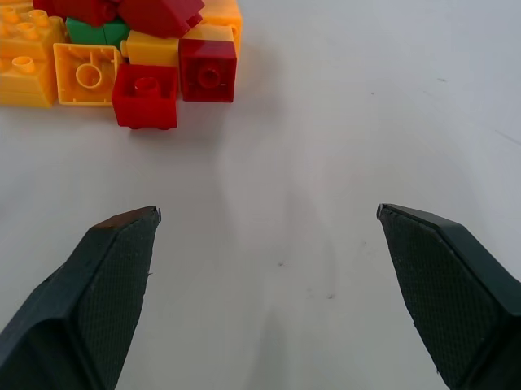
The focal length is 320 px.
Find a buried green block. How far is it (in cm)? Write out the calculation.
Location: (96, 32)
Endpoints: (68, 33), (128, 33)
Size in the image = 128 - 68 = 60 px
Actual size: about 3.0 cm
Depth = focal length * actual size / size in the image = 320 * 3.0 / 60 = 16.0 cm
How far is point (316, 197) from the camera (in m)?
0.169
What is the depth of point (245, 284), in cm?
14.1
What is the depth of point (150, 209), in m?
0.098
